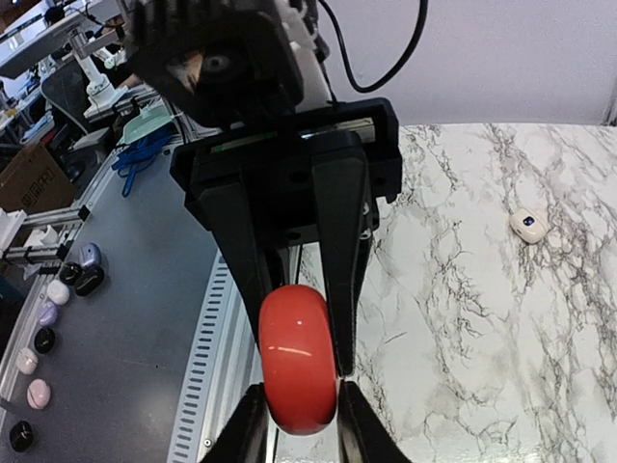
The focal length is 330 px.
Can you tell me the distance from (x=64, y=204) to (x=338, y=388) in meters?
2.864

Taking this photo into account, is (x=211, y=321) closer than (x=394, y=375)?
No

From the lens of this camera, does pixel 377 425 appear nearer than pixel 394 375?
Yes

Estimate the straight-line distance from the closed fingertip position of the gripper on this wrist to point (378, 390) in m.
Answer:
0.264

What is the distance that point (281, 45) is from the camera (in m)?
0.070

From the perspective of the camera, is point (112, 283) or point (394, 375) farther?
point (112, 283)

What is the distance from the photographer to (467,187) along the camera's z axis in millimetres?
466

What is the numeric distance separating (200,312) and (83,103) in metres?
1.510

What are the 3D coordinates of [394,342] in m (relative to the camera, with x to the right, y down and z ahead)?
(0.105, 0.126, 0.347)

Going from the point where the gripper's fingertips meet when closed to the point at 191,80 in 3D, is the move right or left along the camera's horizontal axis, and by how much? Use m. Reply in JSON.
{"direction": "left", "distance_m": 0.030}

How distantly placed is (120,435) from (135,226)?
378 millimetres

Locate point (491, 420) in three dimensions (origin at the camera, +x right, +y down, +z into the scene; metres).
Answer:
(0.196, 0.195, 0.263)

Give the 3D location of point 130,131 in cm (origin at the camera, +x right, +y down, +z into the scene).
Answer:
(-44.9, -25.9, 77.9)

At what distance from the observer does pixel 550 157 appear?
0.467m

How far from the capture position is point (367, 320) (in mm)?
372

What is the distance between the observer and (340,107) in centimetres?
13.7

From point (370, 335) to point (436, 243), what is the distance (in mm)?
154

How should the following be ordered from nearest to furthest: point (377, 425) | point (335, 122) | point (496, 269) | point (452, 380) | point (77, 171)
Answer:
point (377, 425), point (335, 122), point (452, 380), point (496, 269), point (77, 171)

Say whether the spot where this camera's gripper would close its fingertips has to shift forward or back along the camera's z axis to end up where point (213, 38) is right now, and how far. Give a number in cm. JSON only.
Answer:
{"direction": "back", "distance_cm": 3.0}

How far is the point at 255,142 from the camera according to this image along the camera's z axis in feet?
0.439

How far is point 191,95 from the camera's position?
0.283ft

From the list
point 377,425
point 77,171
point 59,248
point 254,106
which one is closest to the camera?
point 377,425

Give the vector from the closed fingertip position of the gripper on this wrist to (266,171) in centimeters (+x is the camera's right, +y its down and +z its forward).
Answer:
(-1.4, -7.5, 3.6)

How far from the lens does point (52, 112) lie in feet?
7.718

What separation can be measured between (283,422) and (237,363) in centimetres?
31.2

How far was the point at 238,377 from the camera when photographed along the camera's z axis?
358mm

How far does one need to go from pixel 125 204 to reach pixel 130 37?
2.164 ft
